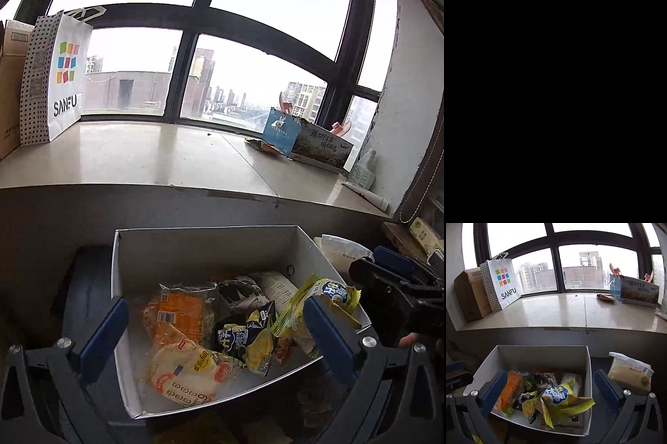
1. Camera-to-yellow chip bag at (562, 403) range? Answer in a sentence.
The camera's distance to the yellow chip bag at (562, 403) comes out to 13.3 cm.
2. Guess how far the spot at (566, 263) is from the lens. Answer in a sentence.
The distance from the camera to the spot at (566, 263) is 68.3 cm.
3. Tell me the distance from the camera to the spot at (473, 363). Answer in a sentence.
The camera sees the spot at (473, 363) at a depth of 59.1 cm.
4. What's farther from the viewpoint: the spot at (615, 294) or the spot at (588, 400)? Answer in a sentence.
Ranking the spot at (615, 294) and the spot at (588, 400) by depth, the farther comes out as the spot at (615, 294).
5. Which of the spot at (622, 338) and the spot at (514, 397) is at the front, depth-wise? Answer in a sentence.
Of the spot at (622, 338) and the spot at (514, 397), the shallower in depth is the spot at (514, 397).
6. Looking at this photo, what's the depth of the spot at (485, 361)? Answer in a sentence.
Measured from the camera, the spot at (485, 361) is 24.9 cm away.
